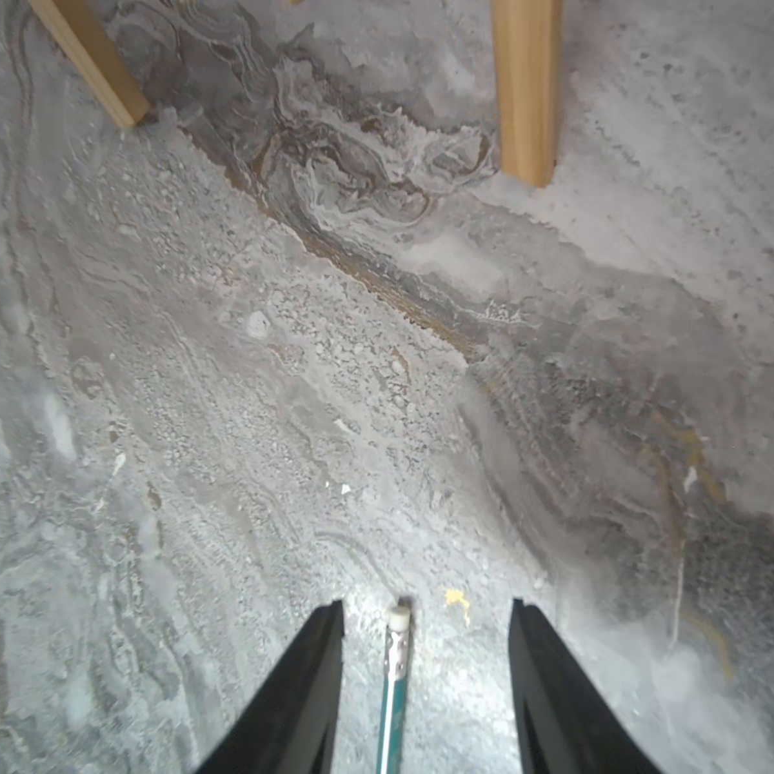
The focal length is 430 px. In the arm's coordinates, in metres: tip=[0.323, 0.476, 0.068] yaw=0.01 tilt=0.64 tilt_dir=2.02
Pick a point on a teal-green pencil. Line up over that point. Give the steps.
Teal-green pencil: pixel (393, 678)
Going straight down, the gripper lands at: (478, 564)
Gap right in the image ≈ -0.027 m
Gap up in the image ≈ -0.035 m
Image right, in the arm's axes = (cos(yaw), sin(yaw)) = (cos(0.01), sin(0.01)) = (1.000, 0.010)
Image up, in the arm's axes = (-sin(yaw), cos(yaw)) = (-0.010, 1.000)
Move = gap right × image right + gap up × image up = -0.027 × (1.000, 0.010) + (-0.035) × (-0.010, 1.000) = (-0.027, -0.035) m
New position = tip + move = (0.323, 0.476) + (-0.027, -0.035) = (0.296, 0.441) m
Length of the move = √((-0.027)² + (-0.035)²) = 0.044 m
Lined up already (within 0.02 m)? 0.044 ≥ 0.02, so no
